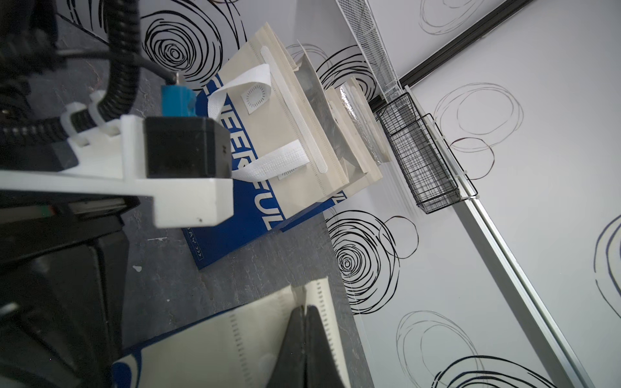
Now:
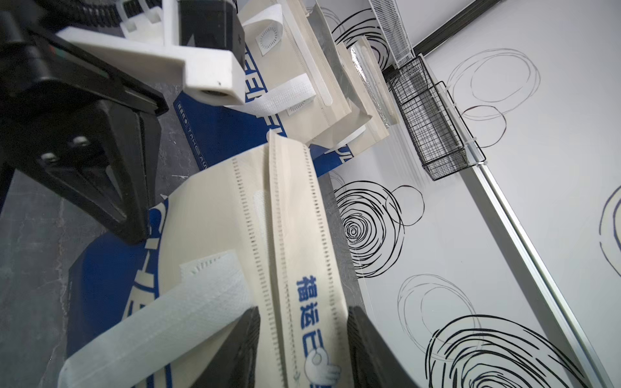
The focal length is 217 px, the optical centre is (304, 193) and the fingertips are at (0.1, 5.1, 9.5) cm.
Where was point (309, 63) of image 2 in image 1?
[300, 125]
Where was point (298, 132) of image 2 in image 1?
[289, 198]
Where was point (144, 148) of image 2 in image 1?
[104, 285]
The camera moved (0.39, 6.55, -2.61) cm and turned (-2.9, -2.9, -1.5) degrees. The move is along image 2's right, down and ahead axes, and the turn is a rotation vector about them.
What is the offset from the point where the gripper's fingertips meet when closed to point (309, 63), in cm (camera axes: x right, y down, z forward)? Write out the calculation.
Same point in image 1: (300, 125)
Lens distortion: small, but non-square pixels can throw off triangulation
Estimated depth ≈ 26.5 cm
Right of the camera ≈ 0.6 cm
Down from the camera ≈ -14.7 cm
From the fingertips = (right, down, depth) - fingertips = (0.6, -14.7, 26.5) - (0.1, 5.1, 9.5) = (0.5, -19.8, 17.0) cm
Would the fingertips close on that exact spot? no
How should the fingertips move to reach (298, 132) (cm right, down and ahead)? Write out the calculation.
Same point in image 1: (289, 198)
Lens distortion: small, but non-square pixels can throw off triangulation
Estimated depth ≈ 27.6 cm
Right of the camera ≈ -0.8 cm
Down from the camera ≈ -7.2 cm
From the fingertips = (right, down, depth) - fingertips = (-0.8, -7.2, 27.6) - (0.1, 5.1, 9.5) = (-0.9, -12.3, 18.1) cm
Would the fingertips close on that exact spot? no
